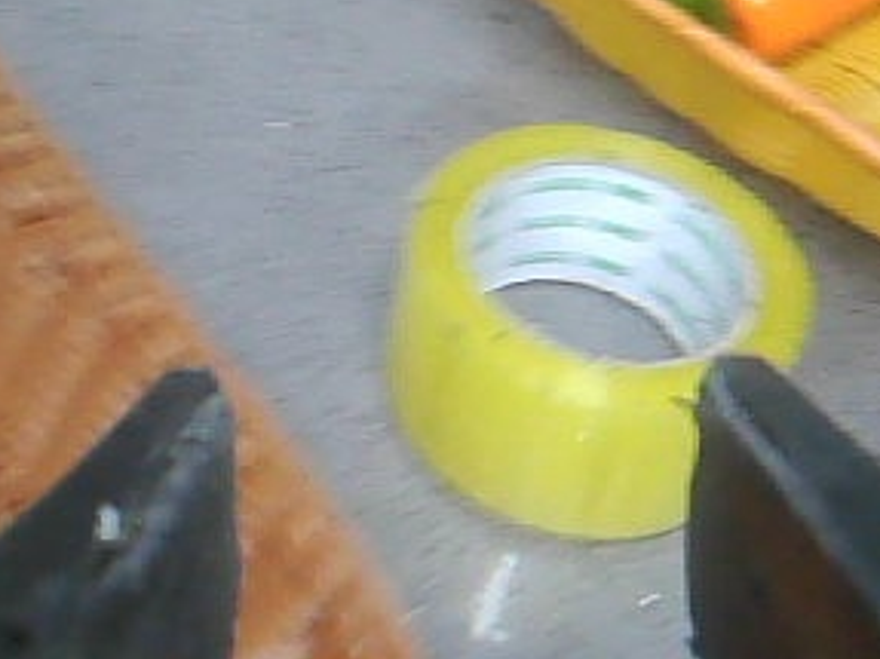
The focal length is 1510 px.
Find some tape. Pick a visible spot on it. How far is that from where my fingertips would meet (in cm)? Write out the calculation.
Where the fingertips would meet: pixel (456, 540), depth ≈ 11.6 cm
Tape: pixel (553, 433), depth ≈ 37.5 cm
Ahead = object depth - fingertip depth = 37.5 - 11.6 = 25.9 cm
Right of the fingertips ≈ 2.3 cm
Down from the fingertips ≈ 4.7 cm
Total distance = √(ahead² + right² + down²) = √(25.9² + 2.3² + 4.7²) = 26.4 cm
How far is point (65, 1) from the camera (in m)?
0.52
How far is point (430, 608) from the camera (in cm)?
38.1
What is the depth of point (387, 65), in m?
0.53
